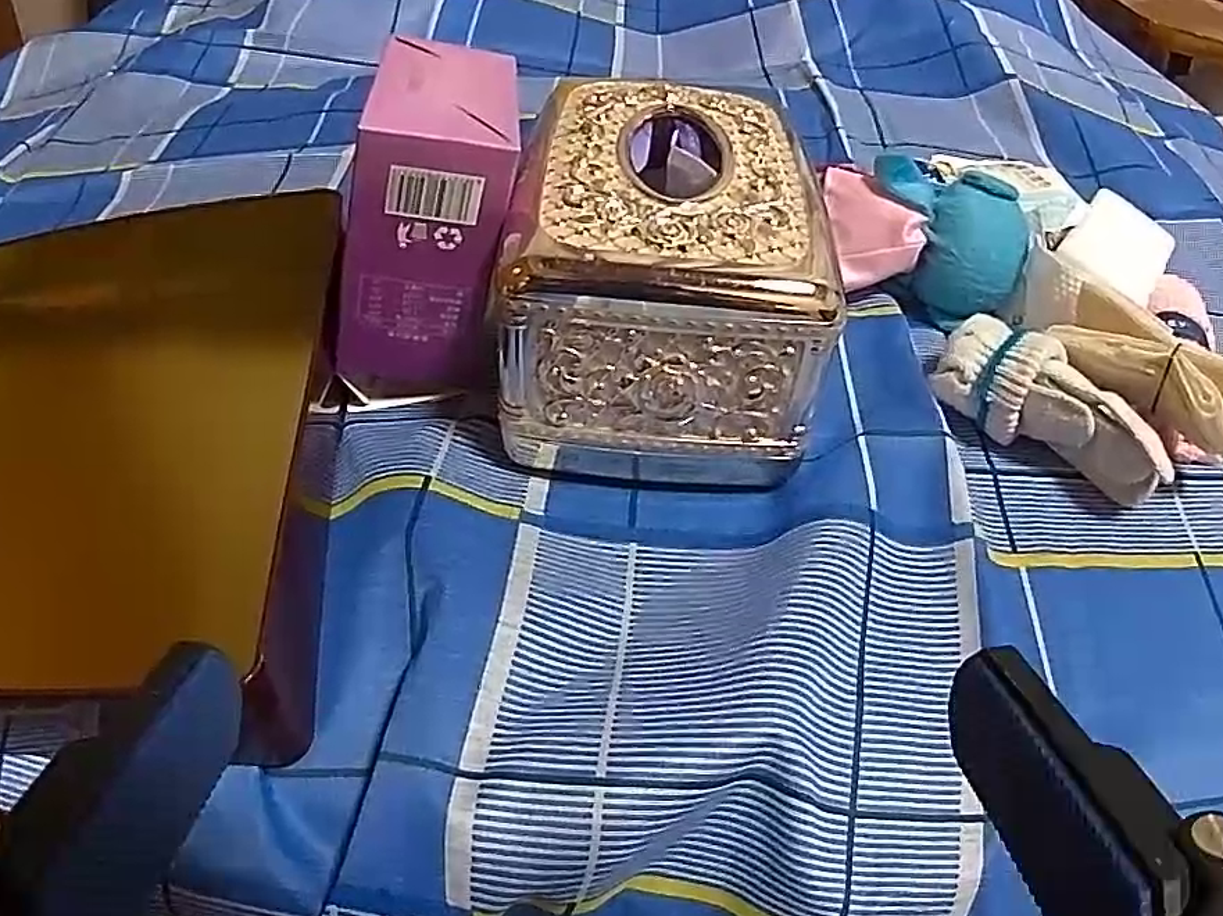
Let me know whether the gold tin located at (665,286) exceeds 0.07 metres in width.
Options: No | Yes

Yes

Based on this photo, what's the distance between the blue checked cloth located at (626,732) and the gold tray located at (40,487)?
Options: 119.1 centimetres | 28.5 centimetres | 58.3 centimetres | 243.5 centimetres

28.5 centimetres

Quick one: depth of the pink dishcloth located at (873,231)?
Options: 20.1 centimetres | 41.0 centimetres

41.0 centimetres

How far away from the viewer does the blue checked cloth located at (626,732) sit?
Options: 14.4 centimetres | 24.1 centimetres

24.1 centimetres

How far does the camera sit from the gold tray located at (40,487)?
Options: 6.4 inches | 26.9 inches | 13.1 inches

13.1 inches

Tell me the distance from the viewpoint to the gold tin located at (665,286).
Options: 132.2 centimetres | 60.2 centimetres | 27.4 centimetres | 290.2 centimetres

27.4 centimetres

